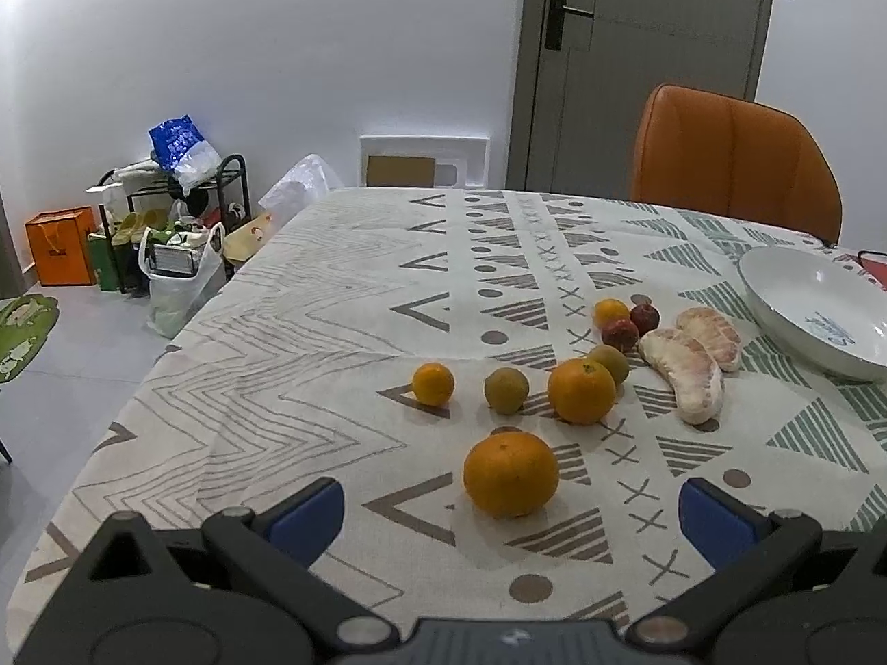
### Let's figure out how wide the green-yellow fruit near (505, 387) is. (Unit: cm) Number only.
2.5

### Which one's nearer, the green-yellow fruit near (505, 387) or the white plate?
green-yellow fruit

